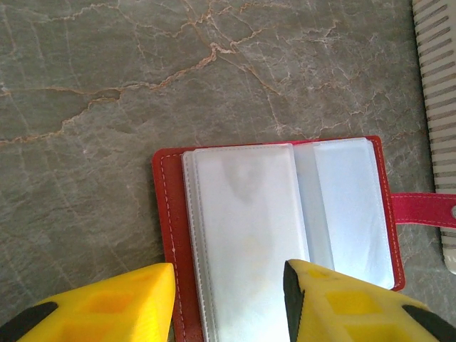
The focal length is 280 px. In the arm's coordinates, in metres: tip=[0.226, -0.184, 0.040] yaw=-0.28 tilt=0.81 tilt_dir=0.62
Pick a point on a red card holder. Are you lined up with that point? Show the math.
Red card holder: pixel (167, 214)
Going straight down, the gripper lands at: (201, 266)
Offset right in the picture ~ -0.013 m
Offset up in the picture ~ 0.020 m
Picture right, in the arm's axes = (cos(yaw), sin(yaw)) = (cos(-0.28), sin(-0.28)) = (0.961, -0.276)
Picture up, in the arm's axes = (-sin(yaw), cos(yaw)) = (0.276, 0.961)
Move = offset right * picture right + offset up * picture up = -0.013 * (0.961, -0.276) + 0.020 * (0.276, 0.961) = (-0.007, 0.023) m
Goal = tip + move = (0.226, -0.184) + (-0.007, 0.023) = (0.219, -0.161) m
Distance to move = sqrt((-0.007)**2 + 0.023**2) = 0.024 m
Lined up (within 0.02 m)? 0.024 >= 0.02, so no
